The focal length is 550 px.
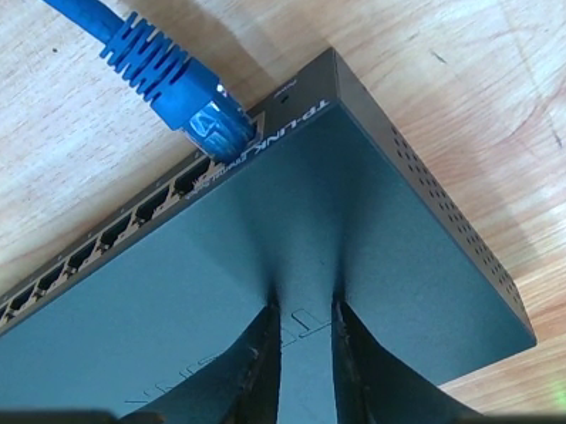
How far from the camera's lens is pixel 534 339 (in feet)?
0.494

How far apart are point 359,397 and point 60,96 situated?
3.88 inches

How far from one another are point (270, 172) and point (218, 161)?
0.047 feet

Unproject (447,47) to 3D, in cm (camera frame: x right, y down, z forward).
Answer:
(3.7, -3.7, 12.4)

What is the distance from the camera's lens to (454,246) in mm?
128

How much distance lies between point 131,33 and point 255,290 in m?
0.065

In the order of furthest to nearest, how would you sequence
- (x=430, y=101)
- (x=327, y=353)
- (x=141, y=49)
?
(x=327, y=353), (x=430, y=101), (x=141, y=49)

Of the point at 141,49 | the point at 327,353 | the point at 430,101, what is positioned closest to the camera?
the point at 141,49

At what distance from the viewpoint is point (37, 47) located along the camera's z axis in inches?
4.98

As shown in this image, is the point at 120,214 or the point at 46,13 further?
the point at 120,214

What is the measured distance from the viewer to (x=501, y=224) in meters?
0.156

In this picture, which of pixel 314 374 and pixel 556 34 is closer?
pixel 556 34

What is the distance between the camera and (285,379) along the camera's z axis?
0.533 ft

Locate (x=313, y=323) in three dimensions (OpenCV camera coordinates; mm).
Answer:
(8, 30, 146)

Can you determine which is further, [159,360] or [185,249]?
[159,360]

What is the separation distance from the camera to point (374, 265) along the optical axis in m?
0.132

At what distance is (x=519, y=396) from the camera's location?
21.4 centimetres

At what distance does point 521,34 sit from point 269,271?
0.257ft

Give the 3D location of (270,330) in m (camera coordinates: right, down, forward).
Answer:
(-0.003, 0.026, 0.121)

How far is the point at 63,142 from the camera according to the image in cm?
14.2

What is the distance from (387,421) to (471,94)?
0.287 ft

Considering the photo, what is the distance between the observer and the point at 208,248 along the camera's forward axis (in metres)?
0.129
